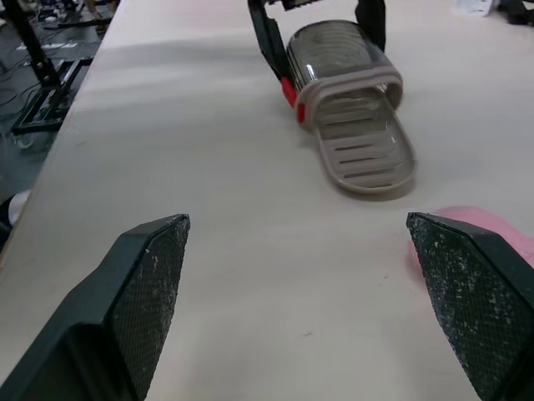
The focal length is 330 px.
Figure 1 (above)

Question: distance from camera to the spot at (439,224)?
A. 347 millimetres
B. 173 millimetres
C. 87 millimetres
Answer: C

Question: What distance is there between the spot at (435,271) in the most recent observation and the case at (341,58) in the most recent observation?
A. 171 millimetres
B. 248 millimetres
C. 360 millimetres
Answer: A

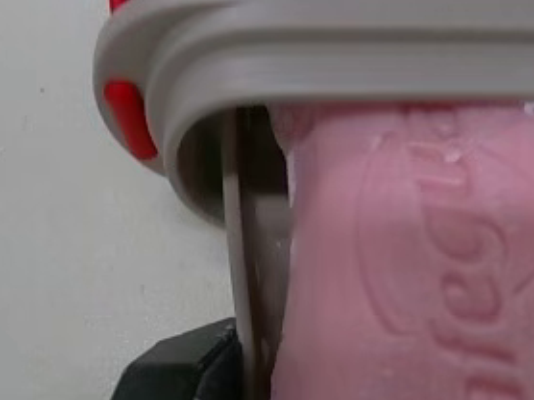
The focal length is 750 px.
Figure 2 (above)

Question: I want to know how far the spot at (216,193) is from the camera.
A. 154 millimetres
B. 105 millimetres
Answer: B

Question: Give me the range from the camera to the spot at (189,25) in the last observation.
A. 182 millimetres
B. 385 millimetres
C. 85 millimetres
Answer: C

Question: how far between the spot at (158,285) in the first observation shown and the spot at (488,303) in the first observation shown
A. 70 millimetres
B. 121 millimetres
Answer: A

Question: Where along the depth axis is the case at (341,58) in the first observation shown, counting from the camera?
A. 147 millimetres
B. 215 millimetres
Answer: B

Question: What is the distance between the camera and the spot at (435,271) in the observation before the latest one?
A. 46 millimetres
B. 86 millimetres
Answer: B

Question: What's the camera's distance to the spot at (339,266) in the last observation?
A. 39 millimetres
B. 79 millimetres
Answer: B

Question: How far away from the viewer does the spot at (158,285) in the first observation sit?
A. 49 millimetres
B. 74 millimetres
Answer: B

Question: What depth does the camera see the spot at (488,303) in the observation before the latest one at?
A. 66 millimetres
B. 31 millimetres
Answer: A

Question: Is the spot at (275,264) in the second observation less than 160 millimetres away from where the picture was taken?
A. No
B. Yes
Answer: B

